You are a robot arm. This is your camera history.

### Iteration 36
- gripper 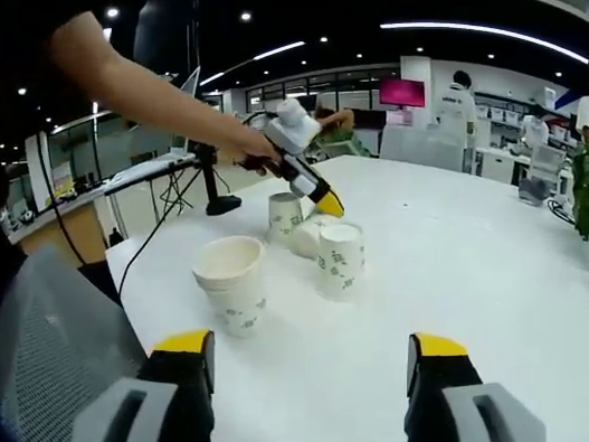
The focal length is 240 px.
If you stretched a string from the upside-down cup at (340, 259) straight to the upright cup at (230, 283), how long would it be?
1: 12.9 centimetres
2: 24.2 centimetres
1
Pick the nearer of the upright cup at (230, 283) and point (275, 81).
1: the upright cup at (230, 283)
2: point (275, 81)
1
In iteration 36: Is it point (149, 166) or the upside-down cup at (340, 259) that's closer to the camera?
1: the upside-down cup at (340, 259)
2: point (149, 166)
1

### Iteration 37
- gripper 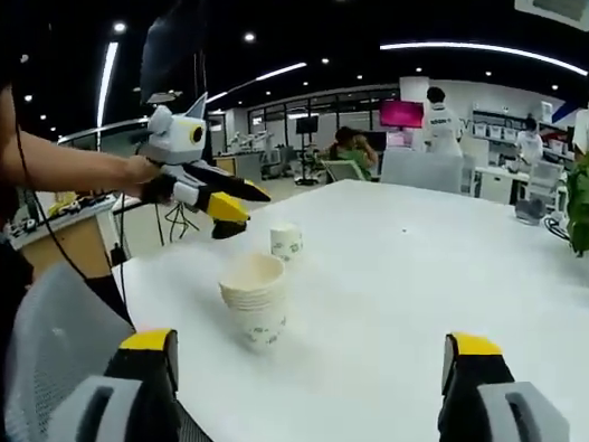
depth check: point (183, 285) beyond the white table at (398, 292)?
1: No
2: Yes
2
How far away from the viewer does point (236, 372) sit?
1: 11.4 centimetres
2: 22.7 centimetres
2
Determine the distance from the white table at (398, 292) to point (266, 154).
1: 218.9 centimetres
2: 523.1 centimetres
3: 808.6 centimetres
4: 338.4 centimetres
2
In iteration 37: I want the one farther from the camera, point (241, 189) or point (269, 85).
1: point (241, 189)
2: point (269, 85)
2
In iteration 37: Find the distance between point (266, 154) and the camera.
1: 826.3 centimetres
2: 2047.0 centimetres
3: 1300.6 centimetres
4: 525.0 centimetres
4
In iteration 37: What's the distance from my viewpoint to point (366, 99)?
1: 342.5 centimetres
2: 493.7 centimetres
2
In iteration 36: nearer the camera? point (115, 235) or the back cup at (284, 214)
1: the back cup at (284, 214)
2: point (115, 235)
1
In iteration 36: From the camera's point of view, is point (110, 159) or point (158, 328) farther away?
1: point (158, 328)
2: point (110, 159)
2
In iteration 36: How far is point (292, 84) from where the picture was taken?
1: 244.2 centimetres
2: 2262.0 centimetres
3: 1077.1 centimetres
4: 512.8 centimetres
4
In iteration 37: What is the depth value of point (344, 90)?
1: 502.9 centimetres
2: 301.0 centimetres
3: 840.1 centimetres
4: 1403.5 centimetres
1
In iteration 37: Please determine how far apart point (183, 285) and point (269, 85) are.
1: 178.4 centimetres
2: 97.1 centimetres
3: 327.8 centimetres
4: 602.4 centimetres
4
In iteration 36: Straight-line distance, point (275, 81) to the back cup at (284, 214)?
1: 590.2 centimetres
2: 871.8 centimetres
1
